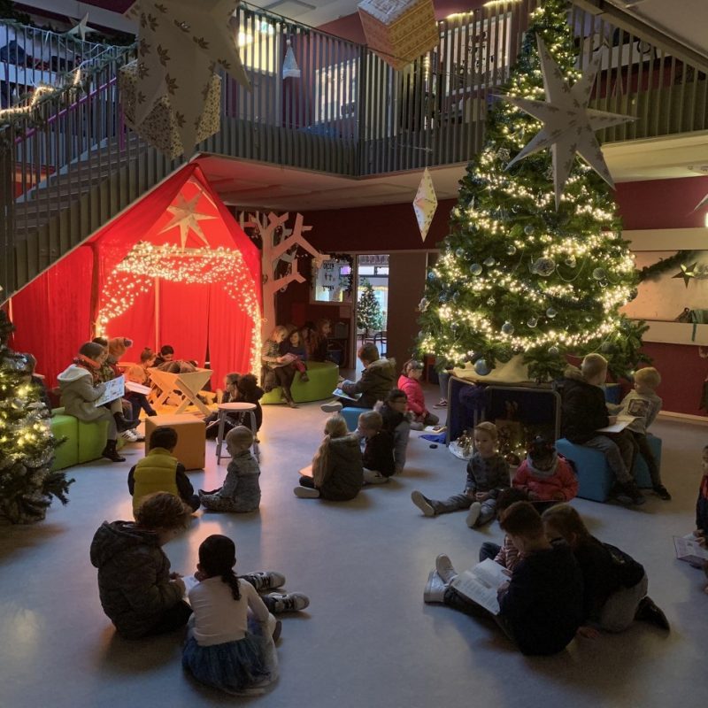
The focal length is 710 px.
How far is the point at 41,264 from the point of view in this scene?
6844 mm

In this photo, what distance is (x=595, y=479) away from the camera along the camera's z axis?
20.2ft

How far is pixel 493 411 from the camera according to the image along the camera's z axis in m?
7.37

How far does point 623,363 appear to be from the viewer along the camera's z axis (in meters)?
7.61

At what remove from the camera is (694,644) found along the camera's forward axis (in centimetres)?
375

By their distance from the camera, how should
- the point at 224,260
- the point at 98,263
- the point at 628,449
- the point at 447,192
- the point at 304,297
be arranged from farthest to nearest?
the point at 304,297
the point at 447,192
the point at 224,260
the point at 98,263
the point at 628,449

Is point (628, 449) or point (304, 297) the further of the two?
point (304, 297)

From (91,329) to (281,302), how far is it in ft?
24.7

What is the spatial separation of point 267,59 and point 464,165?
2.91 m

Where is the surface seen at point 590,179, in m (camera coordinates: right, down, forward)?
(2.47, -1.82, 7.43)

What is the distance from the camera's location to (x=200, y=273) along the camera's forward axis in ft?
32.2

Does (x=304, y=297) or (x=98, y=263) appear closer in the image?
(x=98, y=263)

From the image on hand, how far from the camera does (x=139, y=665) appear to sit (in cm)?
341

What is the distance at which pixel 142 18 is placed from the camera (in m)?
3.46

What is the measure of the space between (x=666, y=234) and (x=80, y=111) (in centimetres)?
769

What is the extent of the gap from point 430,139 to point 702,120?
11.4 ft

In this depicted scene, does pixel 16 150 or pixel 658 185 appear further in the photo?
pixel 658 185

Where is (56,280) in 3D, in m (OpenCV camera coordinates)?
(-3.44, -0.84, 8.23)

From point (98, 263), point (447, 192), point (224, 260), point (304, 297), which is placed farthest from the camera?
point (304, 297)

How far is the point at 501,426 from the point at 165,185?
185 inches

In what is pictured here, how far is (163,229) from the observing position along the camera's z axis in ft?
30.2

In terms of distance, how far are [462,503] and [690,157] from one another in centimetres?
546

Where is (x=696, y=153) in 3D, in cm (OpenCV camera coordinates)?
(399, -234, 832)
